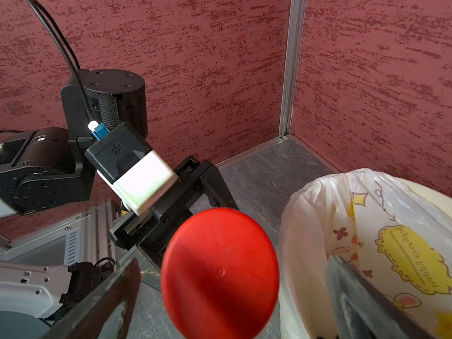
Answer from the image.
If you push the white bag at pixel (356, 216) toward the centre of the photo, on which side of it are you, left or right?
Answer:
right
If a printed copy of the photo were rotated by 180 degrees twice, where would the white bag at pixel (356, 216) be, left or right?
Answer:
right
